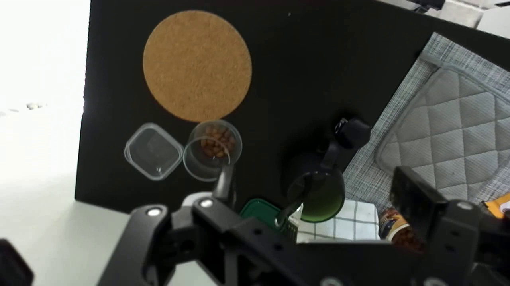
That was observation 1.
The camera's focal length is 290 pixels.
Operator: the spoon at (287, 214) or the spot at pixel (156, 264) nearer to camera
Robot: the spot at pixel (156, 264)
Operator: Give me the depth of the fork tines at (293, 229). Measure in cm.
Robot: 58.0 cm
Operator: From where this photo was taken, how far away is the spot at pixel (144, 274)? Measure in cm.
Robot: 8.0 cm
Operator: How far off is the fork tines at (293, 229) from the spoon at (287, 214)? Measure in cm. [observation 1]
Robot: 16.2 cm
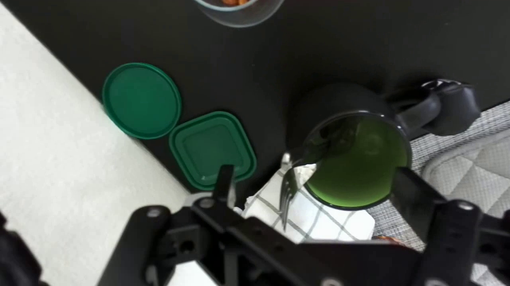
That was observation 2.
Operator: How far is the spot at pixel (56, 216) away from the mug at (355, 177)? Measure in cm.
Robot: 24.5 cm
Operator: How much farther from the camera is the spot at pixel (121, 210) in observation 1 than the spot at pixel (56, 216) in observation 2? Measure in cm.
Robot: 37.6 cm
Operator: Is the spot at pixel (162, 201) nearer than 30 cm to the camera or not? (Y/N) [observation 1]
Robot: N
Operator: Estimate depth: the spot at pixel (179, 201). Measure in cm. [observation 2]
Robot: 35.2 cm
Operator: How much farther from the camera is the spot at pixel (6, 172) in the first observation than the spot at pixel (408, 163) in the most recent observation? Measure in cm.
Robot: 36.7 cm
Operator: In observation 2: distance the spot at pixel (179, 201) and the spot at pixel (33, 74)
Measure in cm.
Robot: 19.6 cm
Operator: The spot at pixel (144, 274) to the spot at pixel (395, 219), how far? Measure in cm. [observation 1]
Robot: 52.6 cm
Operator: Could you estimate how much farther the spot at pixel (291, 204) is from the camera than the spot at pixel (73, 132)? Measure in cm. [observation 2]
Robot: 4.6 cm
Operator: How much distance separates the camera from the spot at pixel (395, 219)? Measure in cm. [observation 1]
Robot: 51.7 cm
